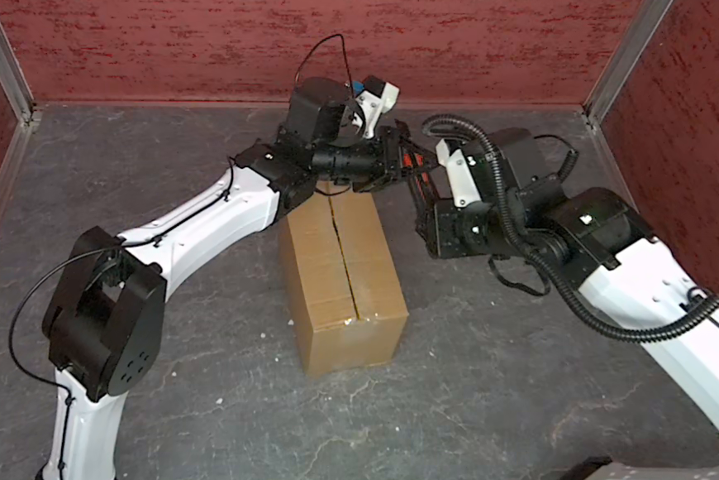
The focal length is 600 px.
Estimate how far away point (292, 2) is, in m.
1.059
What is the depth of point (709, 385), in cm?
44.1
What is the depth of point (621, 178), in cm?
118.8
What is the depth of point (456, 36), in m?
1.122
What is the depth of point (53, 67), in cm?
119.8
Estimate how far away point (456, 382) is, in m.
0.881
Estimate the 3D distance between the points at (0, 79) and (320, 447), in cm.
89.9
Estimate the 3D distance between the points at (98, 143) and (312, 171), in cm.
62.7
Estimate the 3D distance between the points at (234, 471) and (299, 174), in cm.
43.3
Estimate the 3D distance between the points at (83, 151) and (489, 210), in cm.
80.6
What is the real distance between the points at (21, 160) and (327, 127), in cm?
74.2
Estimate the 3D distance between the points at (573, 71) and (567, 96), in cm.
6.8
